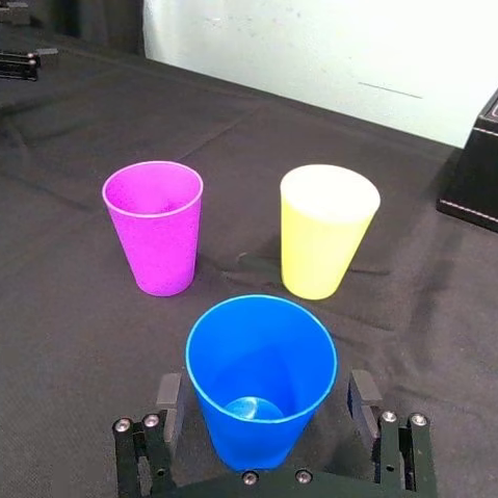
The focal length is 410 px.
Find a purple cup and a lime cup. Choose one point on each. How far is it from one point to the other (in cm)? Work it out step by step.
Purple cup: at (154, 241), depth ≈ 25.4 cm
Lime cup: at (326, 231), depth ≈ 24.7 cm
Offset across the image ≈ 10.5 cm
Depth offset = 25.4 − 24.7 = 0.7 cm
Straight-line distance = √(offset across the image² + depth offset²) = √(10.5² + 0.7²) = 10.5 cm
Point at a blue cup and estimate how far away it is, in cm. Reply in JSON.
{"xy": [259, 381], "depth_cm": 23.4}
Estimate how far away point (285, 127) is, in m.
0.51
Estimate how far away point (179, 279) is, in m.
0.29
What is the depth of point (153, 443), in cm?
14.5
